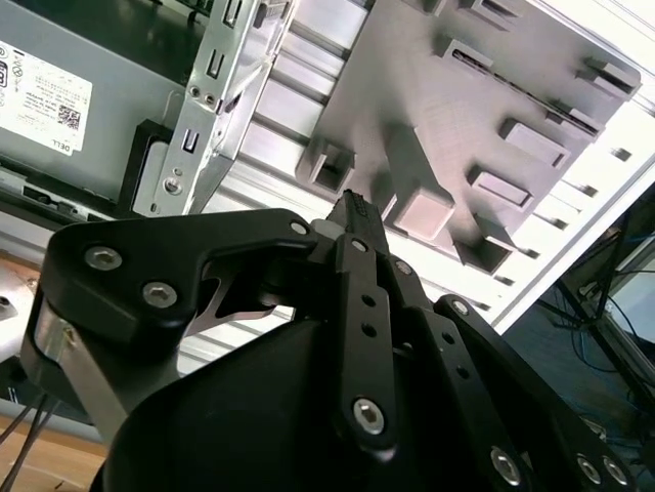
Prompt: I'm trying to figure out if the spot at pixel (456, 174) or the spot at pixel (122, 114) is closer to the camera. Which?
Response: the spot at pixel (122, 114)

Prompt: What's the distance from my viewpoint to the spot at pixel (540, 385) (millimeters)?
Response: 100 millimetres

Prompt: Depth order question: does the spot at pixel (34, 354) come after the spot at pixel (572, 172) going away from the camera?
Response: no

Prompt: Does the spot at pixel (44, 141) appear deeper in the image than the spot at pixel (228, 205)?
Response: no

